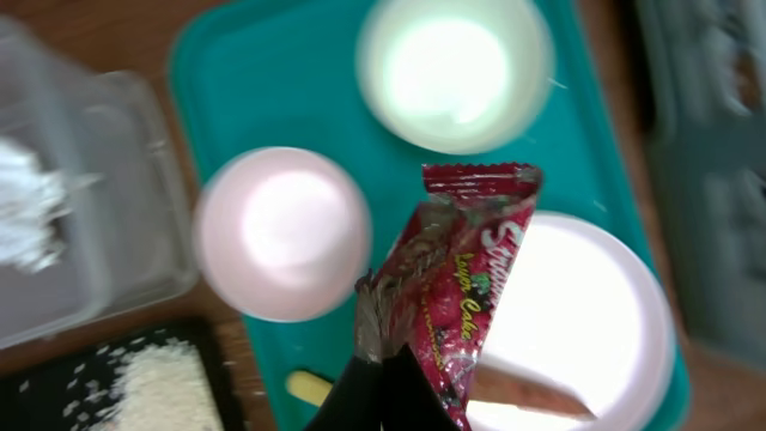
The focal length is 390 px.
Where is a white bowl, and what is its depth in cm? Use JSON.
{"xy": [283, 214], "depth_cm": 30.7}
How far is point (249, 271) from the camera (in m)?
0.291
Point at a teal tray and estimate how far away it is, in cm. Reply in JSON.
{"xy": [265, 83], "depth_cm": 31.1}
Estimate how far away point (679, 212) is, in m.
0.270
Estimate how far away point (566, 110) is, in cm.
29.2
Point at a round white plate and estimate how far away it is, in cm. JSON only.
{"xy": [581, 331], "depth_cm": 29.2}
